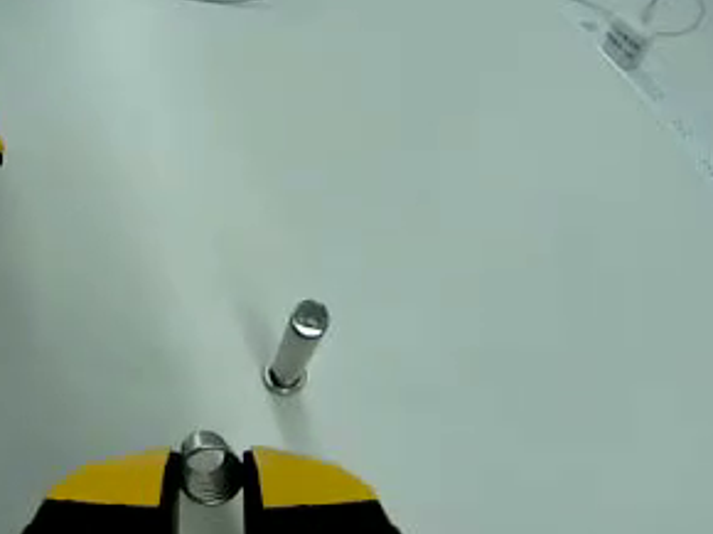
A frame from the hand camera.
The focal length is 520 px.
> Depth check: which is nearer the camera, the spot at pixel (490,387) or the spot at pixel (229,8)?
spot at pixel (490,387)
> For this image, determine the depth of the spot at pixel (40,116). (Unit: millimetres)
230
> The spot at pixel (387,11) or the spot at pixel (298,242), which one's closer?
spot at pixel (298,242)
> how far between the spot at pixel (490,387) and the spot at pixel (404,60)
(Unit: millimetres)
207
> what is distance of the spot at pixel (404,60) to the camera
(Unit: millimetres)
315
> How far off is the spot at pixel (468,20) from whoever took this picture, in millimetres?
360
